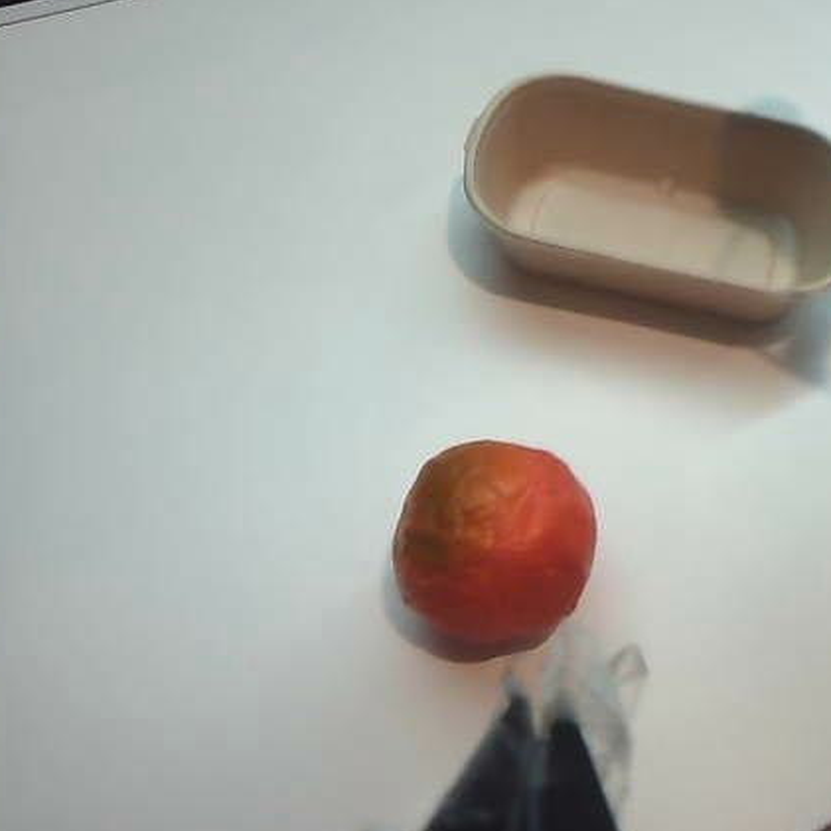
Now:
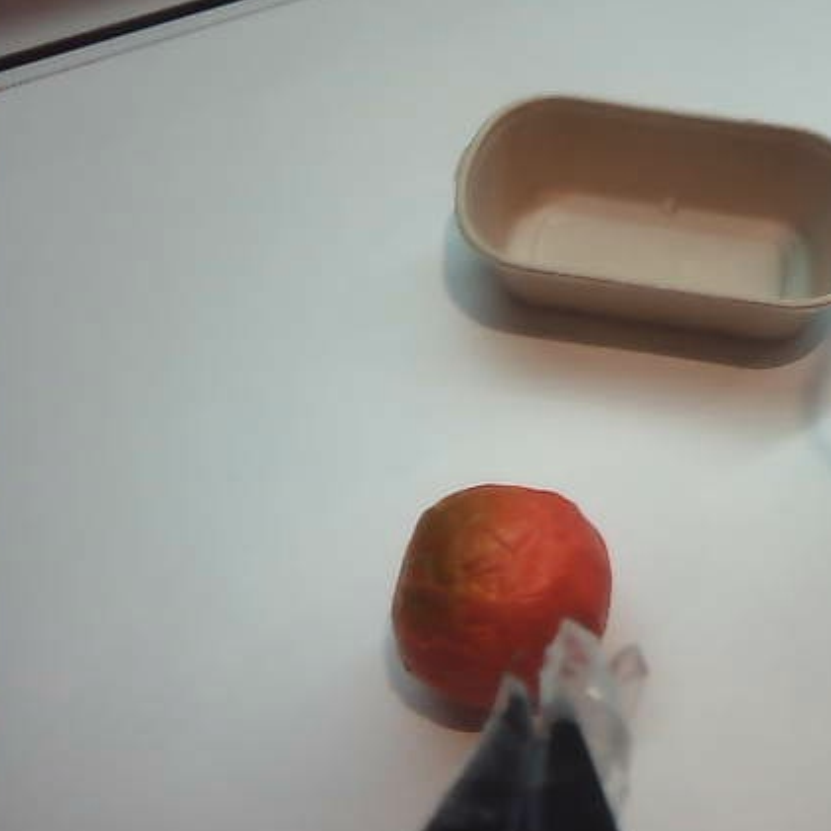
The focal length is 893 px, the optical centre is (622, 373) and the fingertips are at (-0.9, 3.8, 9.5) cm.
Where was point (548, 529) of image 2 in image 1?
[541, 485]
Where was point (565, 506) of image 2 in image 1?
[557, 465]
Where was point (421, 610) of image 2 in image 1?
[421, 550]
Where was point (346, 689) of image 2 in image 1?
[347, 622]
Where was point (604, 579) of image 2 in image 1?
[591, 533]
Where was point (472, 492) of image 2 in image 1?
[472, 446]
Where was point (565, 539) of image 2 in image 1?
[556, 495]
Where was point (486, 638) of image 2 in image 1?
[482, 579]
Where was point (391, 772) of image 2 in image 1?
[390, 698]
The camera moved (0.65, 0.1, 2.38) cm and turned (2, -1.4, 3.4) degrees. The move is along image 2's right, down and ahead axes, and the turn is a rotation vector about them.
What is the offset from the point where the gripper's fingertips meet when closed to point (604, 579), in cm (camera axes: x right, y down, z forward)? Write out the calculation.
In image 1: (591, 533)
Lens distortion: small
Without the rotation = (591, 533) rotated by (-2, 1.4, -3.4) degrees = (623, 566)
Disparity in x = 623 - 604 = 19 px
Pixels from centre = 623 - 622 = 1 px
Depth = (focal length · move right - pixels from centre · move ahead) / disparity = (893 · 0.65 - 1 · 2.38) / 19 = (580.45 - 2.38) / 19 = 578.07 / 19 = 30.4 cm
Right of the camera = (x - centre x) · depth / focal length = (604 - 622) · 30.4 / 893 = -0.6 cm
Down from the camera = (y - centre y) · depth / focal length = (579 - 373) · 30.4 / 893 = 7.0 cm
From the fingertips = (right, down, depth) - fingertips = (-0.6, 7.0, 30.4) - (-0.9, 3.8, 9.5) = (0.3, 3.2, 20.9) cm
Would the fingertips close on that exact spot? no
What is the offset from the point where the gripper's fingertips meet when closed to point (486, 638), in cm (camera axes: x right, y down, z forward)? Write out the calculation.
In image 1: (482, 579)
Lens distortion: small
Without the rotation = (482, 579) rotated by (-2, 1.4, -3.4) degrees = (517, 619)
Disparity in x = 517 - 486 = 31 px
Pixels from centre = 517 - 622 = -105 px
Depth = (focal length · move right - pixels from centre · move ahead) / disparity = (893 · 0.65 - (-105) · 2.38) / 31 = (580.45 - (-249.9)) / 31 = 830.35 / 31 = 26.8 cm
Right of the camera = (x - centre x) · depth / focal length = (486 - 622) · 26.8 / 893 = -4.1 cm
Down from the camera = (y - centre y) · depth / focal length = (638 - 373) · 26.8 / 893 = 8.0 cm
From the fingertips = (right, down, depth) - fingertips = (-4.1, 8.0, 26.8) - (-0.9, 3.8, 9.5) = (-3.2, 4.2, 17.3) cm
Would the fingertips close on that exact spot? no
